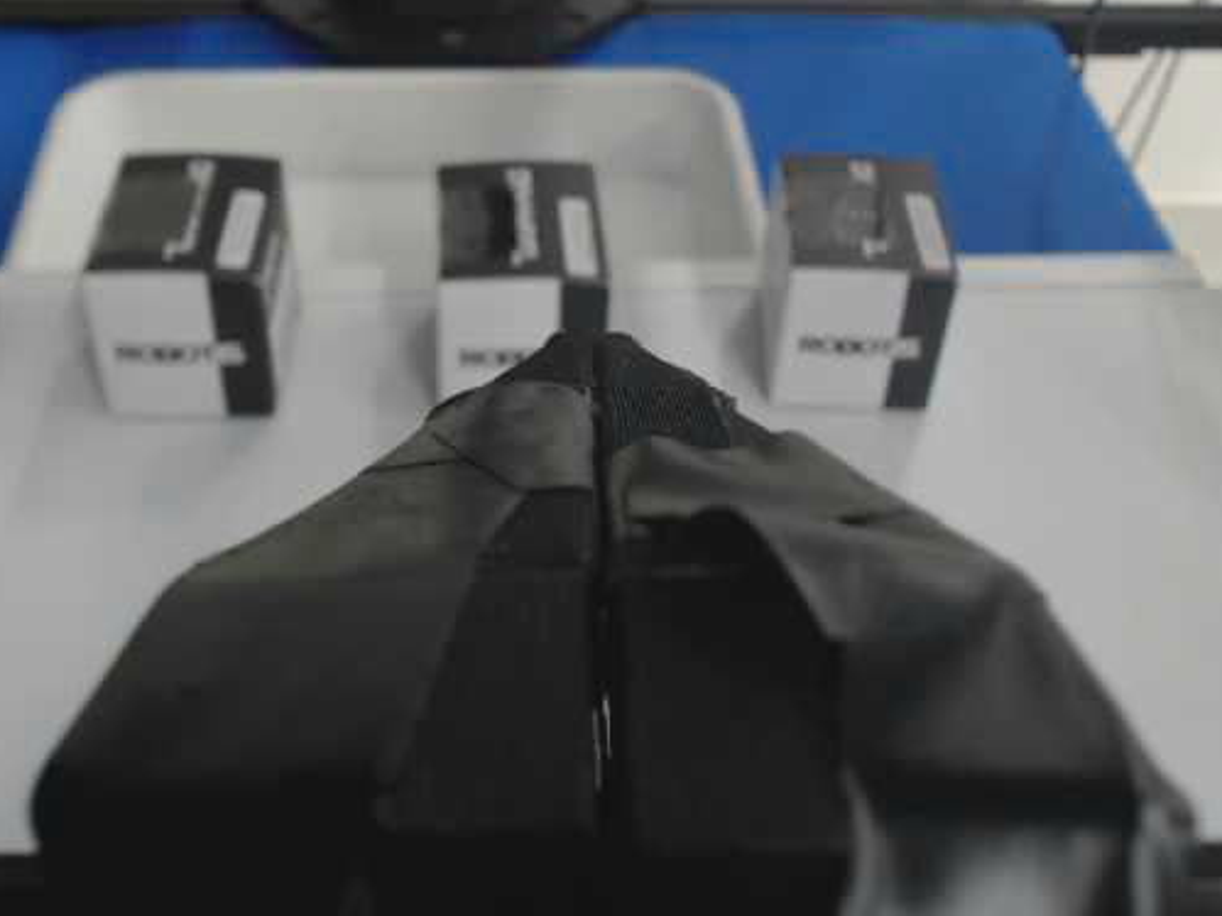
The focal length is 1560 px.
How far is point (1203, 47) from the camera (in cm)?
85.5
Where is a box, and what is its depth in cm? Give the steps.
Location: (192, 273)
Endpoints: (191, 157), (191, 415)
Size in pixels = 415 - 157 = 258 px
Physical size: about 7.8 cm
Depth = focal length * physical size / size in pixels = 1560 * 7.8 / 258 = 47.2 cm
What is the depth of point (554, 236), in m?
0.46
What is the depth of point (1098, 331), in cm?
52.3
